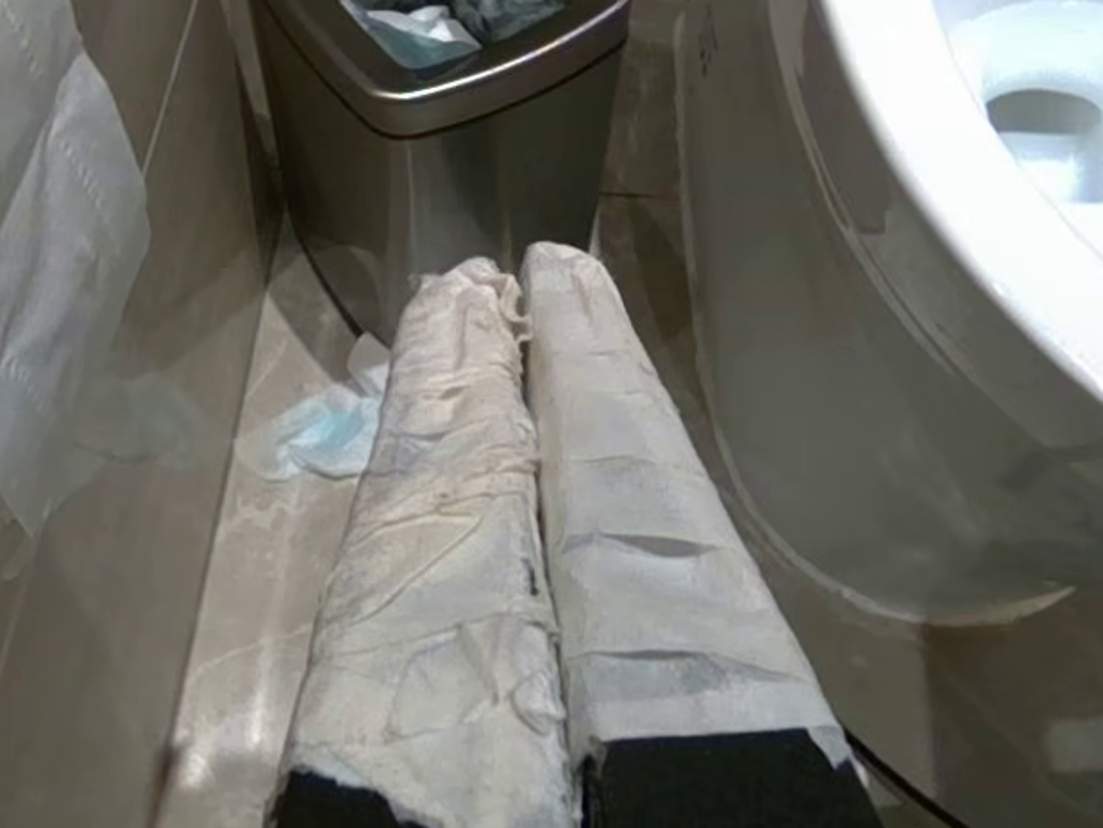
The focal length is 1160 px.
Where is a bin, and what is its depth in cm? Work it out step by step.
Pixel: (442, 158)
Edges: (268, 100), (626, 30)
Span in the image = sqrt((626 - 268)^2 + (100 - 30)^2) = 365 px
Actual span ≈ 22.6 cm
Depth = focal length * actual span / span in the image = 1160 * 22.6 / 365 = 71.8 cm
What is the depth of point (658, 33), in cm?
109.2
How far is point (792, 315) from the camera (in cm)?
71.1
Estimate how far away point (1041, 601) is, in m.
0.757
